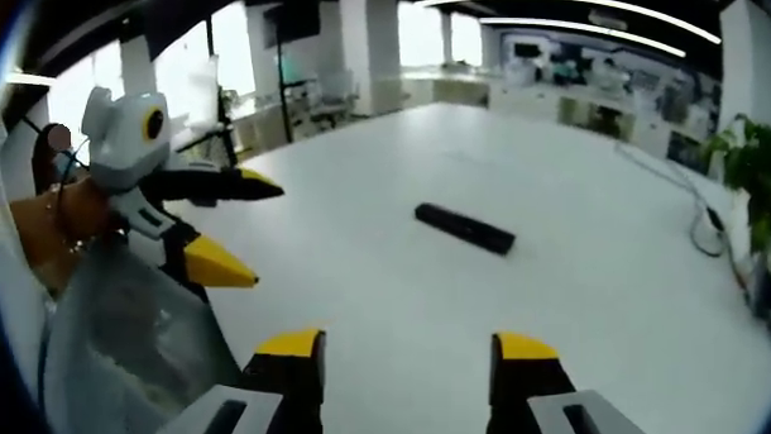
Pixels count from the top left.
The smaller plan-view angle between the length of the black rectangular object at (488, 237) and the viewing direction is 44°.
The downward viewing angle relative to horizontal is 34°.
